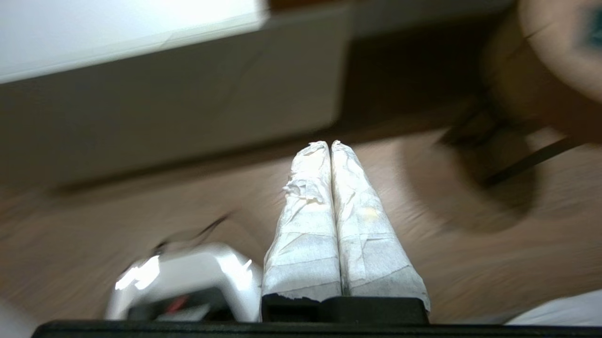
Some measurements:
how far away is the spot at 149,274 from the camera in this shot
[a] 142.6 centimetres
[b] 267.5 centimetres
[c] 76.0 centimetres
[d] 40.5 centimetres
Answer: c
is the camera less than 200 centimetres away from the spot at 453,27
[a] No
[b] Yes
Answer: b
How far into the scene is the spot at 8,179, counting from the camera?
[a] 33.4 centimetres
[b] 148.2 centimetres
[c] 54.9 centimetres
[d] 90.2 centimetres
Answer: d
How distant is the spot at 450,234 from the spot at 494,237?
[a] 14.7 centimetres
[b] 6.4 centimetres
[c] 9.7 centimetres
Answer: a
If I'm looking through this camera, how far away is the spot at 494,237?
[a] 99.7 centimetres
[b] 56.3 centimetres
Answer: a
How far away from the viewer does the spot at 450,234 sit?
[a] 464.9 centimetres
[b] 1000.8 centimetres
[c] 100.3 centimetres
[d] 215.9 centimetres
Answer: c
